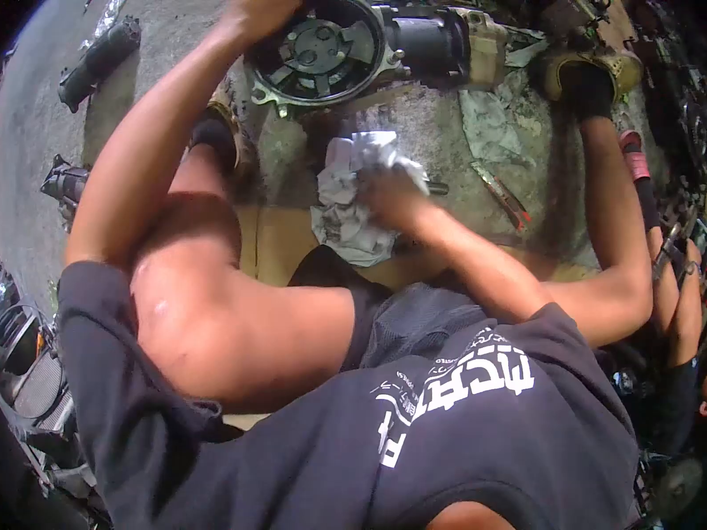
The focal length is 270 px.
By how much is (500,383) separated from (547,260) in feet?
1.522

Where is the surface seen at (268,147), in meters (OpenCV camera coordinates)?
(-0.166, -0.227, 0.475)

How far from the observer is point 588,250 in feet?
1.610

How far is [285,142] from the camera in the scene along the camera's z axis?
46.9 cm

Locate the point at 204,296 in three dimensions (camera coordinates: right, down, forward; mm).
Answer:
(-95, 20, 154)

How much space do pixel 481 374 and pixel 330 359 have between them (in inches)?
5.70

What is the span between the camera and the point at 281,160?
0.482 metres

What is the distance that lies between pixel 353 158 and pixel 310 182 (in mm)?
95

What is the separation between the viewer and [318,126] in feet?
1.497

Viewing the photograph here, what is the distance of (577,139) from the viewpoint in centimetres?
39.9

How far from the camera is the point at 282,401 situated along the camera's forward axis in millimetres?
193

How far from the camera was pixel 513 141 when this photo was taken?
42.5 centimetres

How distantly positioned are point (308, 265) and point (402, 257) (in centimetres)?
23.8

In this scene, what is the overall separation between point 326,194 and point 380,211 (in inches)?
4.32

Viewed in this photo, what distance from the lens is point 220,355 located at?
14.2cm

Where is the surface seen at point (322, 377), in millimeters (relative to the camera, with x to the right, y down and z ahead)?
(-29, 105, 240)

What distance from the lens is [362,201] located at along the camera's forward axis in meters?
0.448
